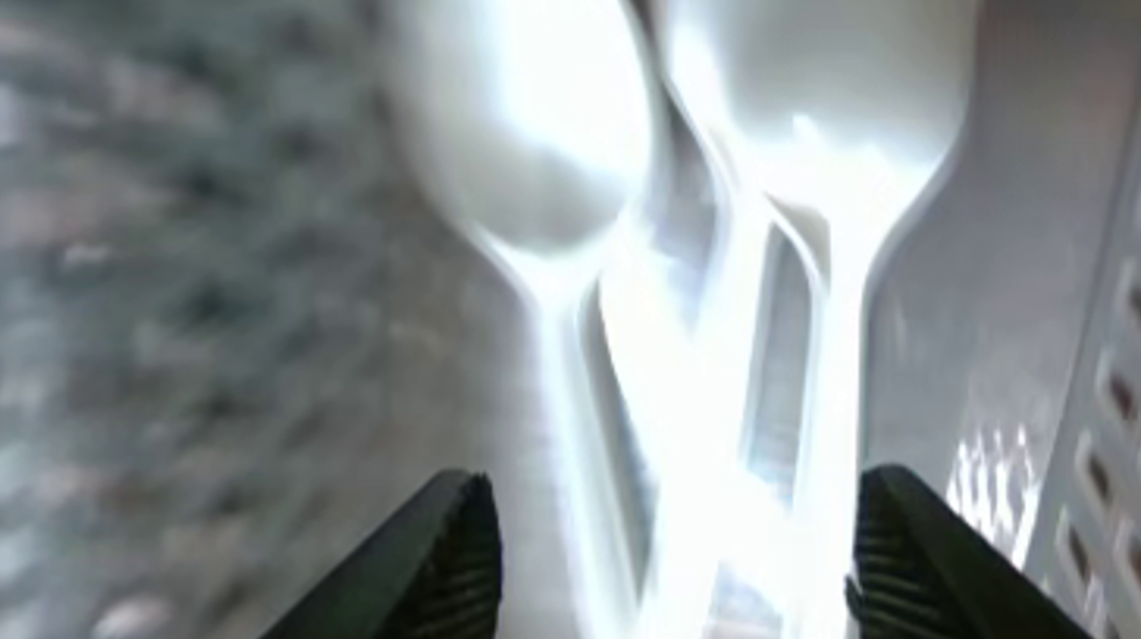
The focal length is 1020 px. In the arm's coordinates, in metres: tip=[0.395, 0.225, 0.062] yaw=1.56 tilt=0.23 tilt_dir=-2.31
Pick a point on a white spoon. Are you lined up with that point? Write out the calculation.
White spoon: at (525, 104)
Where the gripper would land: (735, 280)
Error right in the picture ~ -0.032 m
Error up in the picture ~ 0.028 m
Picture right, in the arm's axes = (cos(yaw), sin(yaw)) = (cos(1.56), sin(1.56)) = (0.011, 1.000)
Picture up, in the arm's axes = (-sin(yaw), cos(yaw)) = (-1.000, 0.011)
Move = error right * picture right + error up * picture up = -0.032 * (0.011, 1.000) + 0.028 * (-1.000, 0.011) = (-0.028, -0.032) m
New position = tip + move = (0.395, 0.225) + (-0.028, -0.032) = (0.367, 0.193) m
Distance to move = sqrt((-0.028)**2 + (-0.032)**2) = 0.043 m
Lined up (within 0.02 m)? 0.043 >= 0.02, so no
